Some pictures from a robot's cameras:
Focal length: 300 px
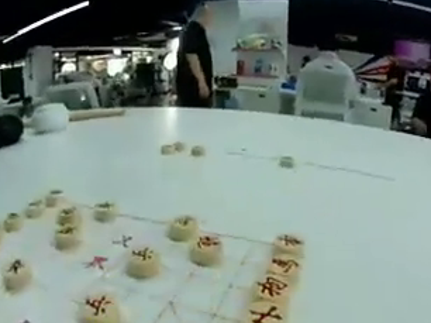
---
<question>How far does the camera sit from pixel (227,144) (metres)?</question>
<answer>0.60</answer>
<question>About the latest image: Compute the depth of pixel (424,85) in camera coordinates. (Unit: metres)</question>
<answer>2.53</answer>
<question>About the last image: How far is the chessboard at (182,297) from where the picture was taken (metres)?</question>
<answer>0.18</answer>
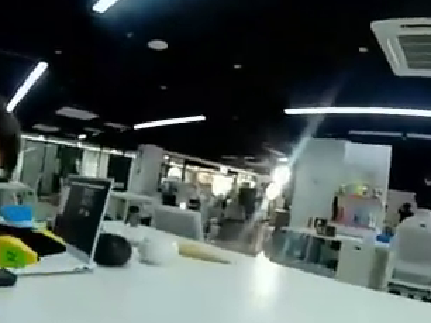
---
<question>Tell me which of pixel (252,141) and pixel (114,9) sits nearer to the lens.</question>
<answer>pixel (114,9)</answer>
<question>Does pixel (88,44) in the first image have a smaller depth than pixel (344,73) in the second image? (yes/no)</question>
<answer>No</answer>
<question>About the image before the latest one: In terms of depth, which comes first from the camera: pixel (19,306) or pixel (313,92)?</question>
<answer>pixel (19,306)</answer>
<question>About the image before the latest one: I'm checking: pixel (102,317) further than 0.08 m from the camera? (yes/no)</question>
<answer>Yes</answer>
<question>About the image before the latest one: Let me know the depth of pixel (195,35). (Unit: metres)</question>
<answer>2.59</answer>
